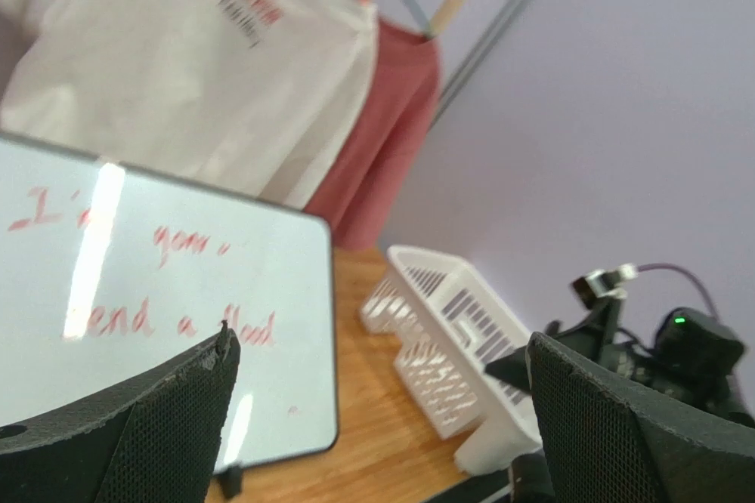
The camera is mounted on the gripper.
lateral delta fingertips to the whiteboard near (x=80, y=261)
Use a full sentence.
Measured sideways from the fingers, the position of the whiteboard is 26.5 cm to the left.
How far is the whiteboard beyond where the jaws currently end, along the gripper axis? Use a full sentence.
The forward distance from the fingertips along the gripper's axis to the whiteboard is 19.7 cm.
